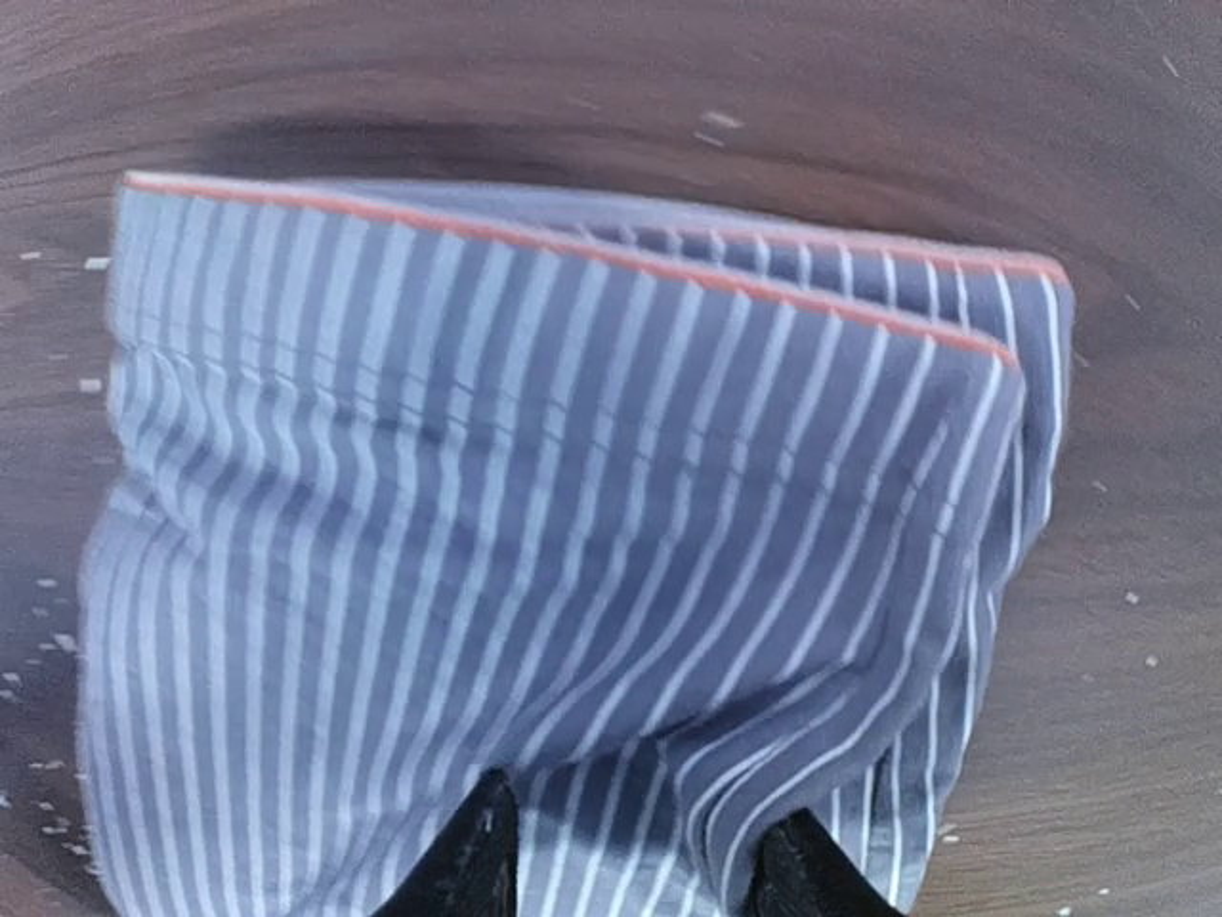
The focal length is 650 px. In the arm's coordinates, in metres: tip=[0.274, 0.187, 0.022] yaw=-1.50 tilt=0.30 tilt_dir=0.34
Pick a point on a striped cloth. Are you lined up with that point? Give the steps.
Striped cloth: at (634, 505)
Spot straight below the gripper: (631, 788)
Offset right in the picture ≈ 0.000 m
Offset up in the picture ≈ 0.046 m
Picture right, in the arm's axes = (cos(yaw), sin(yaw)) = (cos(-1.50), sin(-1.50)) = (0.071, -0.997)
Picture up, in the arm's axes = (-sin(yaw), cos(yaw)) = (0.997, 0.071)
Move = offset right × picture right + offset up × picture up = 0.000 × (0.071, -0.997) + 0.046 × (0.997, 0.071) = (0.046, 0.003) m
Target = tip + move = (0.274, 0.187) + (0.046, 0.003) = (0.320, 0.190) m
Distance to move = √(0.046² + 0.003²) = 0.046 m
Lined up (within 0.02 m)? 0.046 ≥ 0.02, so no
